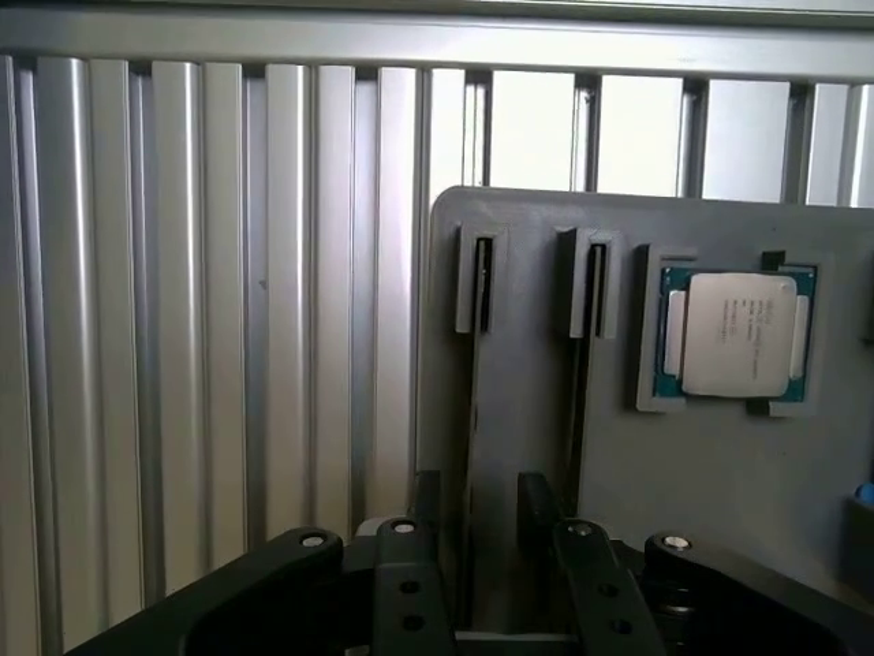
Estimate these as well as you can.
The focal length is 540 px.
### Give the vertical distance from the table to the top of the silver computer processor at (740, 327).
About 0.023m

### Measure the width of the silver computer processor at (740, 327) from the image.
About 0.037m

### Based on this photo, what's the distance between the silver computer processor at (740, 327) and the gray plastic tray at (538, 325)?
About 0.067m

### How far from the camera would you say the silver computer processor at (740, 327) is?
About 0.180m

